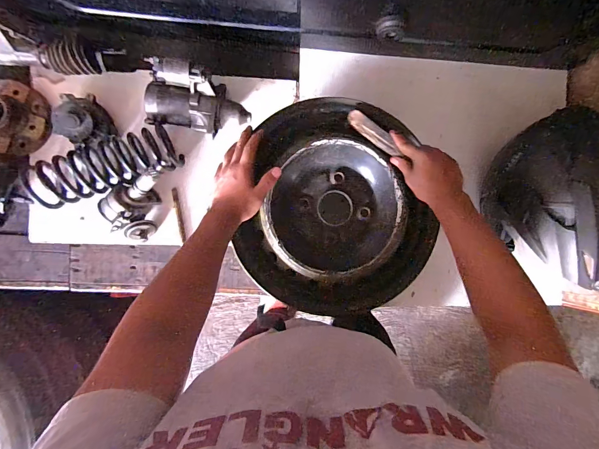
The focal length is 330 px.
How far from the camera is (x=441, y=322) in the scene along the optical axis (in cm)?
137.1

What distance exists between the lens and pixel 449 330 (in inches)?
53.14

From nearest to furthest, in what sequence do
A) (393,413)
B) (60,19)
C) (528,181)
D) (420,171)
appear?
(393,413) < (420,171) < (528,181) < (60,19)

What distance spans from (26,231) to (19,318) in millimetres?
193

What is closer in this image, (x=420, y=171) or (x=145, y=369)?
(x=145, y=369)

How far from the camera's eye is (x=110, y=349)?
0.35 metres

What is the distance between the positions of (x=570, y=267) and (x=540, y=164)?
188 mm

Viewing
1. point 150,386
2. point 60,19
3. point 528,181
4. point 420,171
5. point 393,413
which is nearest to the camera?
point 393,413

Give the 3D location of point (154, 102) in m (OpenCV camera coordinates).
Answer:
(-0.268, -0.229, 0.672)

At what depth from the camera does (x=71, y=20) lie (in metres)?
0.66

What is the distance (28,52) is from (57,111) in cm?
14.4

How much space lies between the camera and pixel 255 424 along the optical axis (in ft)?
0.82

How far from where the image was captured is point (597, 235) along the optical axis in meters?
0.50

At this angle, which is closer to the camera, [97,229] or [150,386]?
[150,386]

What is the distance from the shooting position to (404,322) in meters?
1.40

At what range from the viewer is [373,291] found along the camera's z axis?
0.59 meters

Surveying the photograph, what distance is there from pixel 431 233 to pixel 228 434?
18.66 inches

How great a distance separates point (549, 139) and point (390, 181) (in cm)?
28.9

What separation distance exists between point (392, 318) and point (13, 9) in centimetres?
140.8

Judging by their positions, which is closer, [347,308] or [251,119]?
[347,308]

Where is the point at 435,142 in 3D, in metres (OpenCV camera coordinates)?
(0.336, -0.199, 0.792)

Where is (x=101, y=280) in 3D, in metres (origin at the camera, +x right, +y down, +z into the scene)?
(-0.403, 0.118, 0.729)

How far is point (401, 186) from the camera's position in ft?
1.93
